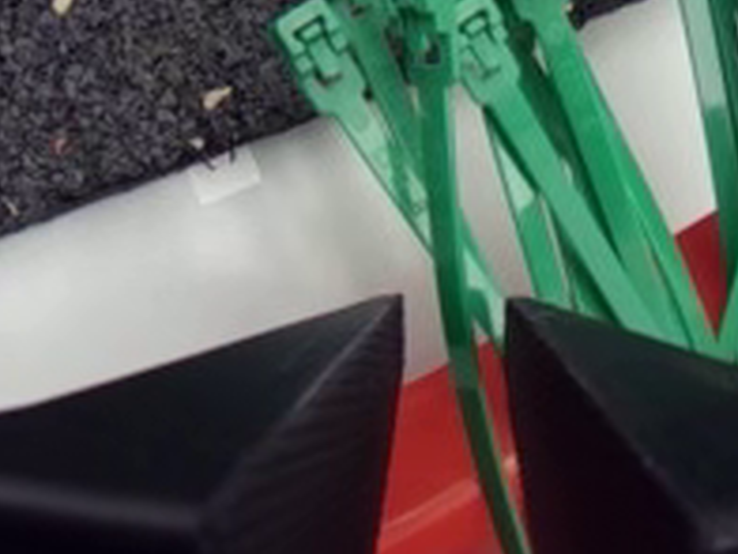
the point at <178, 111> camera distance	16.9 centimetres
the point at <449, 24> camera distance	10.1 centimetres
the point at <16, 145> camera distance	16.1 centimetres
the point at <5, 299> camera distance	17.0 centimetres
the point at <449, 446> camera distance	12.8 centimetres
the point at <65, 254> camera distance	17.2 centimetres
